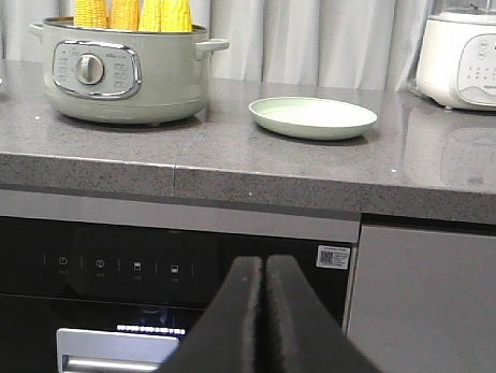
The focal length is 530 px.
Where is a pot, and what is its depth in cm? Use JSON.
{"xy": [117, 76], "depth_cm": 71.1}
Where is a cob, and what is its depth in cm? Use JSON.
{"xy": [90, 4], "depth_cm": 82.6}
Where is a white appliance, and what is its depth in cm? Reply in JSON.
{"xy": [479, 58], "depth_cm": 99.6}
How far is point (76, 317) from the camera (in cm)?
71.9
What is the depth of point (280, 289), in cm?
9.9
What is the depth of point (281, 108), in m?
0.900
